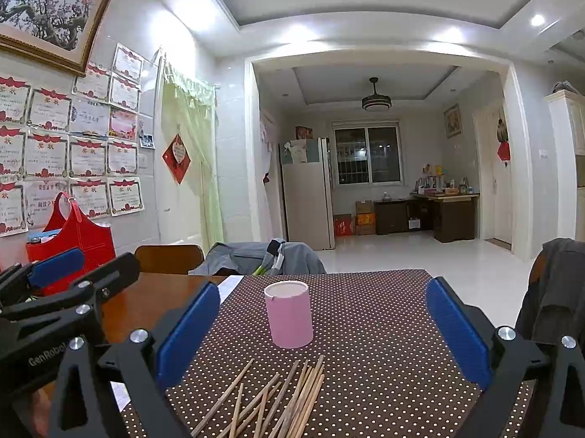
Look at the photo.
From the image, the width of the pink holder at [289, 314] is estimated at 77 millimetres.
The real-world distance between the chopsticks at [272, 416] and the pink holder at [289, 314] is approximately 189 millimetres.
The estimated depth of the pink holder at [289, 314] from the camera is 420 millimetres.
